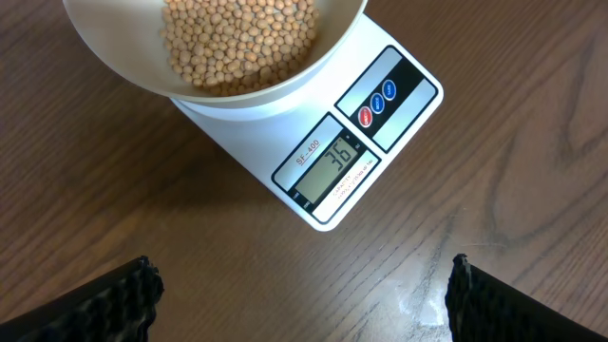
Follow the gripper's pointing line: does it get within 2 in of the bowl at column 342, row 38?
No.

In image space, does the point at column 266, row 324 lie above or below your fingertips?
In the image, the point at column 266, row 324 is below the fingertips.

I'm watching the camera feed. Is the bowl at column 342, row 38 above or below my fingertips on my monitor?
The bowl at column 342, row 38 appears above the fingertips in the shot.

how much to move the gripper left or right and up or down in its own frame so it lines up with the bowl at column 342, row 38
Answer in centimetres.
The gripper should go 1.9 cm right and 6.4 cm up.

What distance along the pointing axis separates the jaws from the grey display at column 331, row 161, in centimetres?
Approx. 14.6 cm.

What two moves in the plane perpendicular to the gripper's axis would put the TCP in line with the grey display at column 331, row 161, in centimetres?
Move 1.9 cm right and 2.6 cm down.

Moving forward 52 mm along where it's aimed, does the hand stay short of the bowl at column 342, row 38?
Yes.

